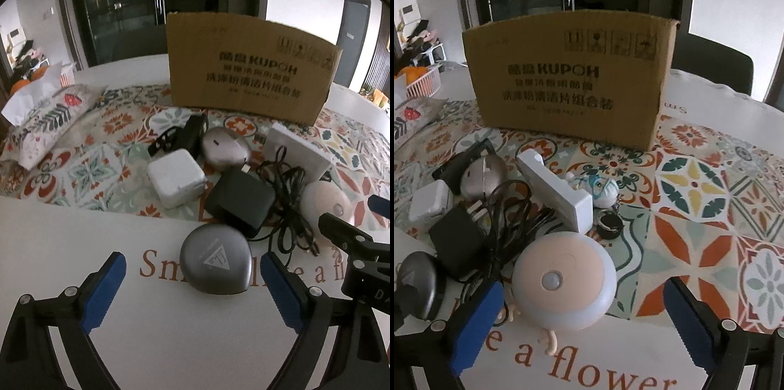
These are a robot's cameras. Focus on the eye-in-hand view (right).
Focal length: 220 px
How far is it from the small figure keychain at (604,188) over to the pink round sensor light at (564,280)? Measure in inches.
3.3 inches

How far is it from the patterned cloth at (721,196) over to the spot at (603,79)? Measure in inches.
6.8 inches

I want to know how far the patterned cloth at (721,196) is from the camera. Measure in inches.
8.3 inches

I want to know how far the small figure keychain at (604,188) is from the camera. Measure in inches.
7.1 inches

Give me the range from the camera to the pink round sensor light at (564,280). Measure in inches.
4.8 inches

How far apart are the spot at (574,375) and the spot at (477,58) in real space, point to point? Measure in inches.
12.6 inches

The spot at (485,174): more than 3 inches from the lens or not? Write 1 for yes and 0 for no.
1

